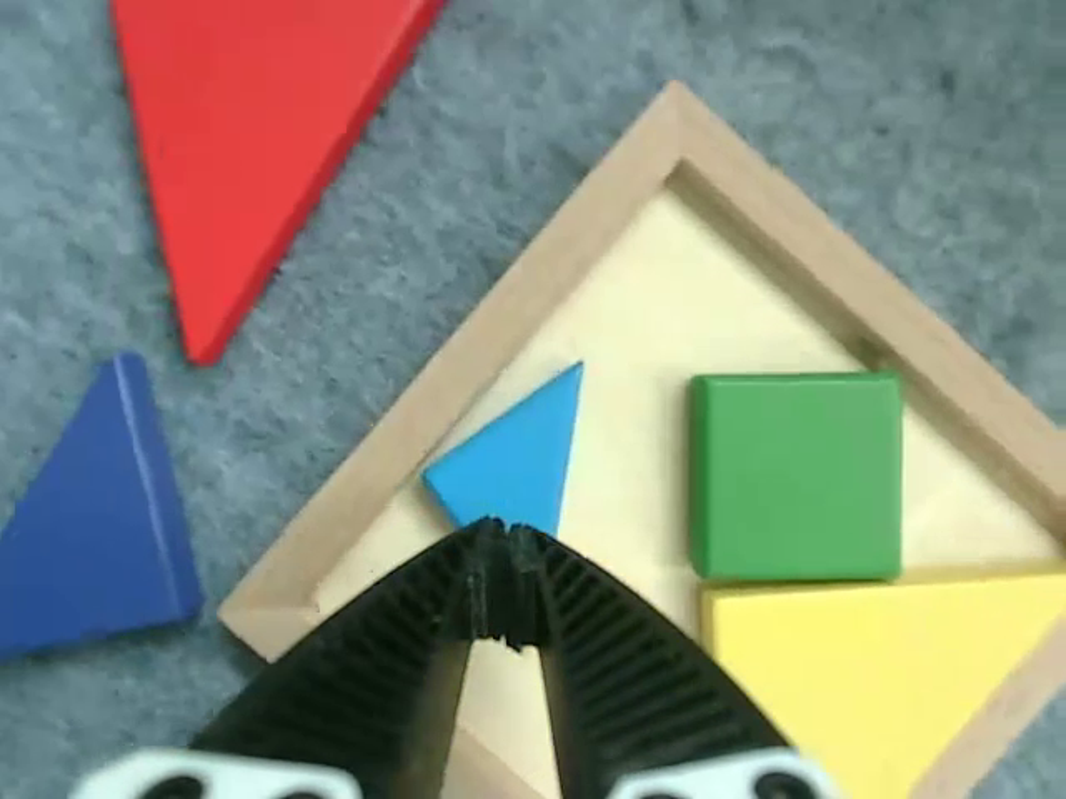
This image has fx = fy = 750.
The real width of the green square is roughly 3.6 centimeters.
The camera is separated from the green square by 12.9 centimeters.
